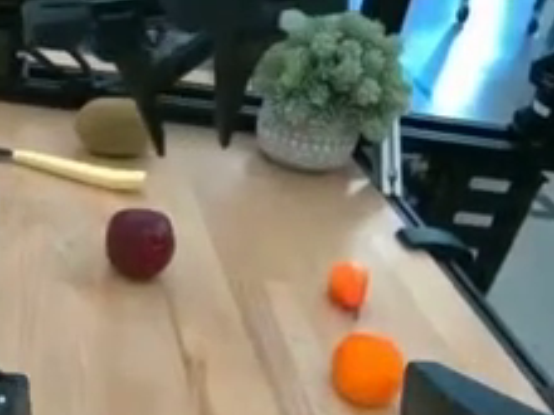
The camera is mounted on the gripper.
Prompt: Give the depth of the spot at pixel (439, 147) relative to the camera.
Response: Approx. 90.1 cm

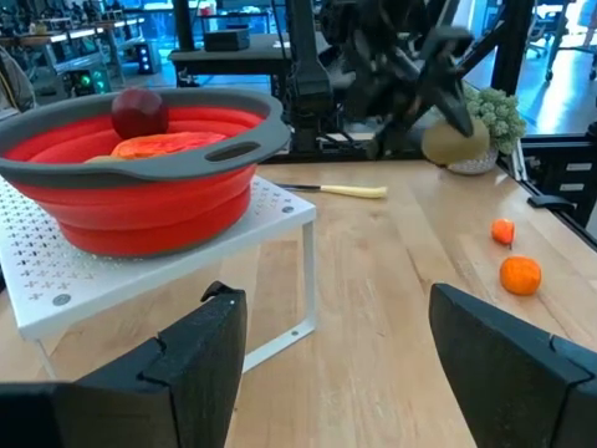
Prompt: Give the depth of the spot at pixel (290, 291) relative to the camera.
Response: Approx. 44.9 cm

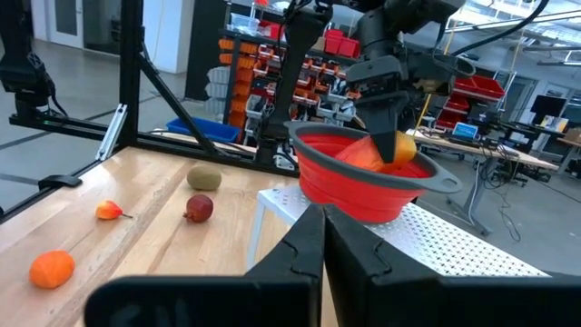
Prompt: Give the depth of the spot at pixel (5, 45) relative to the camera.
Response: Approx. 62.6 cm

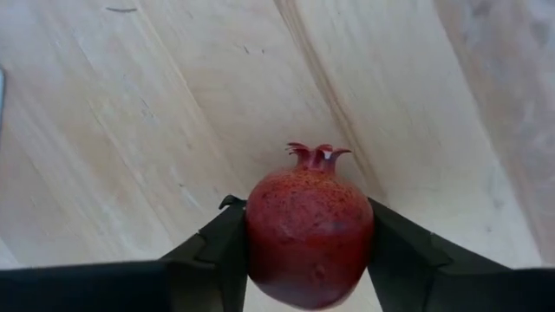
Prompt: Give the depth of the spot at pixel (148, 199) relative to the camera.
Response: Approx. 13.2 cm

